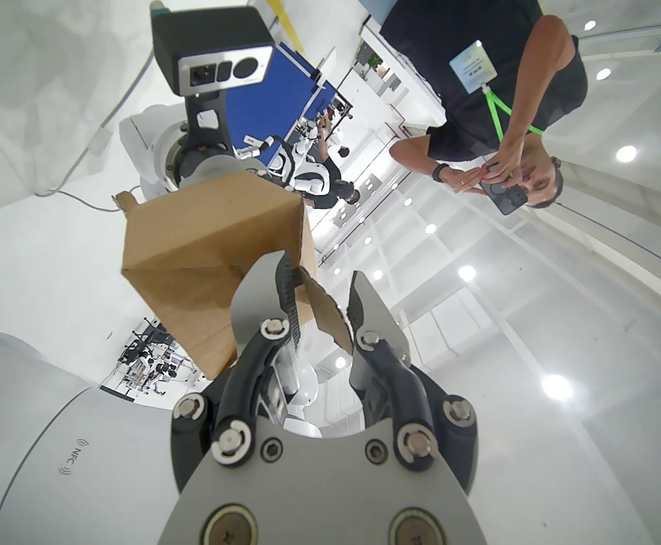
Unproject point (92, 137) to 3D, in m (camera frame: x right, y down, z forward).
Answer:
(-0.284, -0.176, 0.283)

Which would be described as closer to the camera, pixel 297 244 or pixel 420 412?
pixel 420 412

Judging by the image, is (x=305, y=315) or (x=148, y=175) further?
(x=148, y=175)

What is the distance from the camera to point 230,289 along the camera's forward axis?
0.121 meters

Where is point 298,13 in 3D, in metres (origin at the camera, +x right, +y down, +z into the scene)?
(-0.241, -2.691, 2.318)

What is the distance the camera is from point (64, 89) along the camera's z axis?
210mm

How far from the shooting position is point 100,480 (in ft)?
0.796

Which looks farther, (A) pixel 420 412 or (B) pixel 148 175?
(B) pixel 148 175

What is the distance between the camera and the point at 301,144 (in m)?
2.013

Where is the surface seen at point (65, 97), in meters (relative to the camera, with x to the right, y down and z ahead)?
(-0.254, -0.180, 0.216)

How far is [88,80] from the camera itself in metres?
0.227

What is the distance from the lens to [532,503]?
2.477 metres

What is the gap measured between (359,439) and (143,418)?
1.307ft

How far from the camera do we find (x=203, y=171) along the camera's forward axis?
0.196 metres

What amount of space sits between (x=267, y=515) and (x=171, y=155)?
265mm

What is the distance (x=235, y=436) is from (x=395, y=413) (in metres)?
0.041

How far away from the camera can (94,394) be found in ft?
1.039

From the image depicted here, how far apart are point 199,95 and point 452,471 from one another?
25.8 cm

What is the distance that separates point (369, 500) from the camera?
50 mm

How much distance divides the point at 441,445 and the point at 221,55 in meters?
0.207

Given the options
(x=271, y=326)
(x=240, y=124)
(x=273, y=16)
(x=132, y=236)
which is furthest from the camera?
(x=273, y=16)

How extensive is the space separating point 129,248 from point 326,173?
2.453m

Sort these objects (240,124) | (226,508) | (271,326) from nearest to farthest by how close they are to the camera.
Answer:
1. (226,508)
2. (271,326)
3. (240,124)
